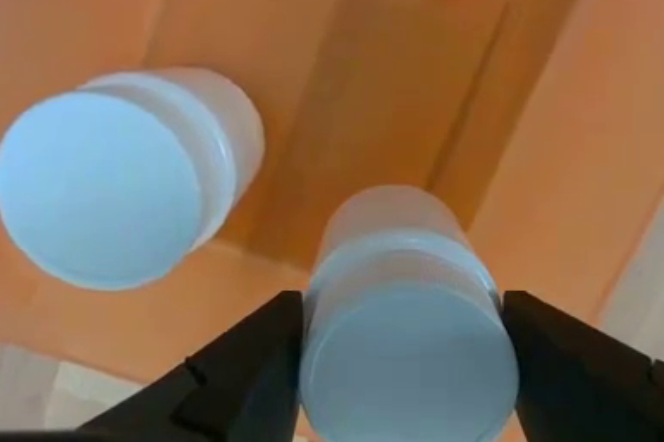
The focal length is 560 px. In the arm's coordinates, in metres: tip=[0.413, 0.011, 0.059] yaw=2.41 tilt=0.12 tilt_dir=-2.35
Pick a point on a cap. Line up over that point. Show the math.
Cap: at (408, 272)
Going straight down, the gripper lands at: (415, 323)
Offset right in the image ≈ -0.002 m
Offset up in the image ≈ 0.013 m
Image right, in the arm's axes = (cos(yaw), sin(yaw)) = (cos(2.41), sin(2.41)) = (-0.744, 0.668)
Image up, in the arm's axes = (-sin(yaw), cos(yaw)) = (-0.668, -0.744)
Move = offset right * image right + offset up * image up = -0.002 * (-0.744, 0.668) + 0.013 * (-0.668, -0.744) = (-0.007, -0.011) m
Target = tip + move = (0.413, 0.011) + (-0.007, -0.011) = (0.406, 0.000) m
Distance to move = sqrt((-0.007)^2 + (-0.011)^2) = 0.013 m
Already lined up (within 0.02 m)? 0.013 < 0.02, so yes
